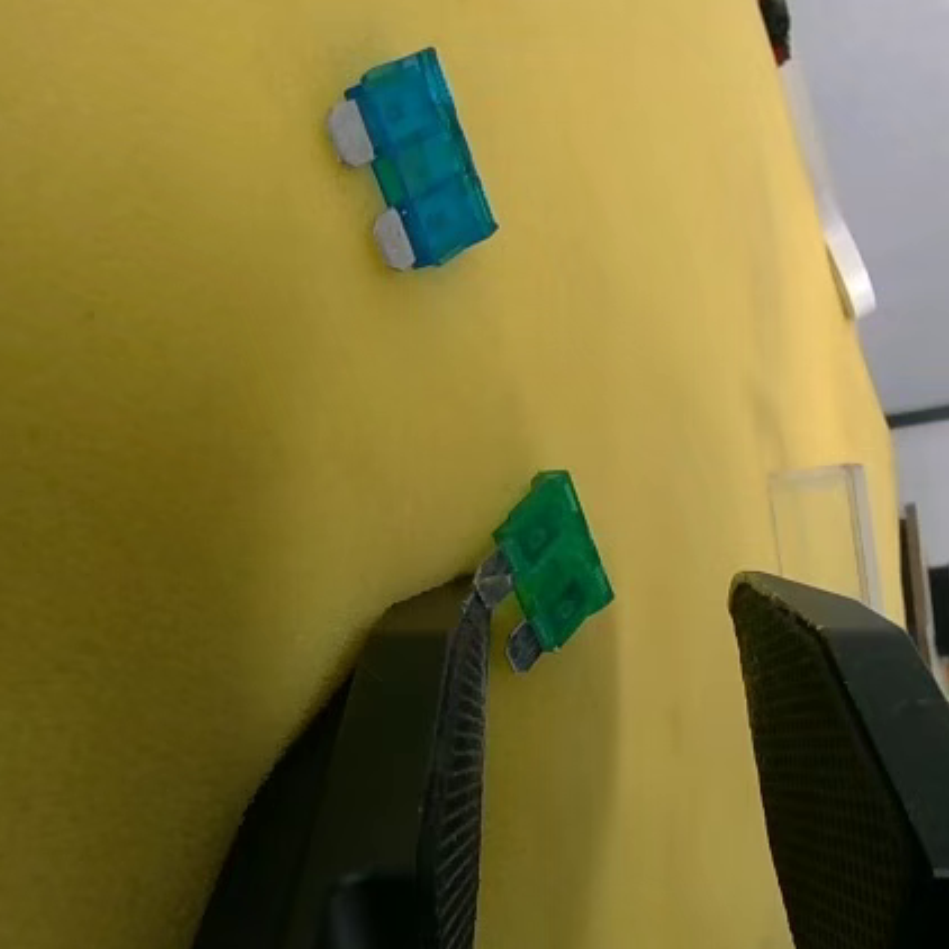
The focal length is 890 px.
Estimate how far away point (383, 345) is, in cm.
8.4
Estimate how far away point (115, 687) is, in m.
0.054
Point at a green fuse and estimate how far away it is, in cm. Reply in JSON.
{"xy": [554, 563], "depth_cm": 10.2}
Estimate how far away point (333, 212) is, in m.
0.080
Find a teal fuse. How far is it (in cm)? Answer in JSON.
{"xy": [417, 163], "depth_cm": 8.7}
